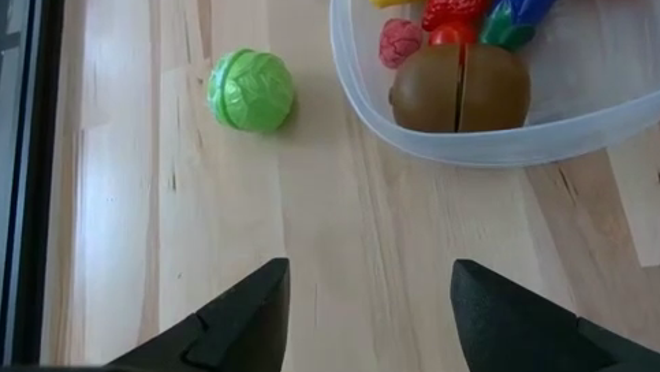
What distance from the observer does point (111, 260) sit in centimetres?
29.4

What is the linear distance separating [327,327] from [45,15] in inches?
13.59

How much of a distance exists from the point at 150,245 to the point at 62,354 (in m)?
0.092

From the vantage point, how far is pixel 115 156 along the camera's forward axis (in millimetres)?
318

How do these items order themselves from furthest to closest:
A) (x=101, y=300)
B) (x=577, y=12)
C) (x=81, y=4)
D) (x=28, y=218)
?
(x=81, y=4) → (x=28, y=218) → (x=101, y=300) → (x=577, y=12)

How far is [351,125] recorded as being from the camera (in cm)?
26.8

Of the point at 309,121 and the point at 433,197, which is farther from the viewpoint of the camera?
the point at 309,121

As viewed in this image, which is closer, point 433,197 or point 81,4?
point 433,197

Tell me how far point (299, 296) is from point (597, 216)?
15.9cm

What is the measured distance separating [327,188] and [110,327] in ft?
0.543

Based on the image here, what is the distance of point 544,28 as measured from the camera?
246mm

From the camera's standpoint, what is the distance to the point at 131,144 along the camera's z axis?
31.6 centimetres

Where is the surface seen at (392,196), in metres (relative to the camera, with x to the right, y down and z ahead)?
(0.035, 0.006, 0.247)

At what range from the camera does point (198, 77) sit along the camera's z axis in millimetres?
315

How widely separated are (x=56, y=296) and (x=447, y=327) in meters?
0.258

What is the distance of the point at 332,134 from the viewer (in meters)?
0.270

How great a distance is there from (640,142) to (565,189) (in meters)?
0.042

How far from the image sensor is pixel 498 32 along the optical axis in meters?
0.226

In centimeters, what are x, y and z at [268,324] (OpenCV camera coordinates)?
(-1.1, 2.6, 8.1)

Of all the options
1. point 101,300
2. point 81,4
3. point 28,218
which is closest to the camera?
point 101,300

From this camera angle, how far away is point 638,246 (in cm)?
20.3

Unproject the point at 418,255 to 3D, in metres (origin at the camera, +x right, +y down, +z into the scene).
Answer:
(0.047, 0.037, 0.234)
